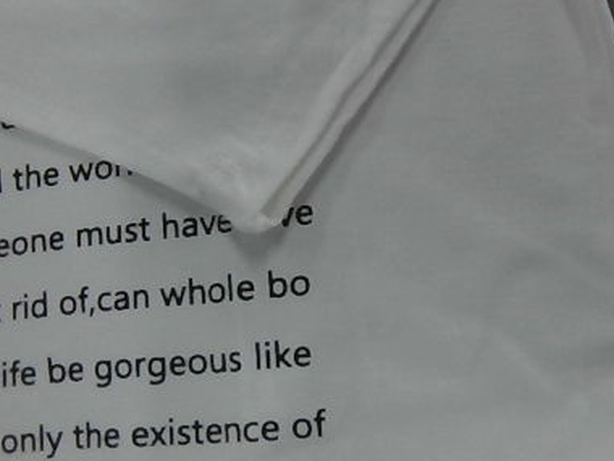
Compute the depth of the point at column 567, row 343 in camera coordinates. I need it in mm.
211
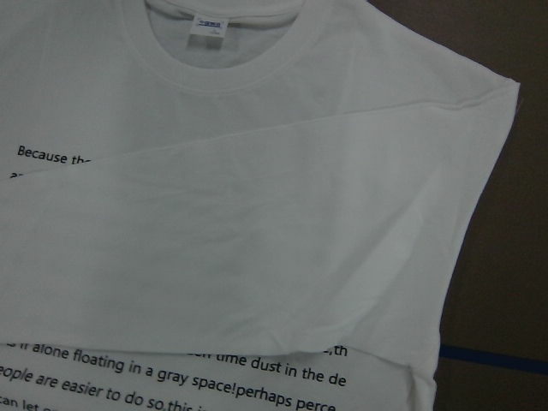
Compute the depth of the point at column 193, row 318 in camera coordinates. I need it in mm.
321
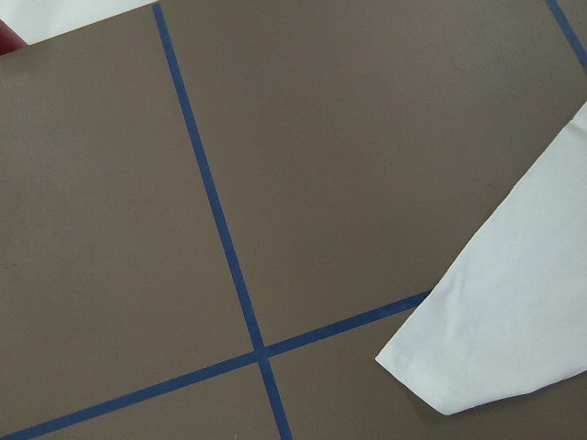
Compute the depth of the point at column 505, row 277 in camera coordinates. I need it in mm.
392
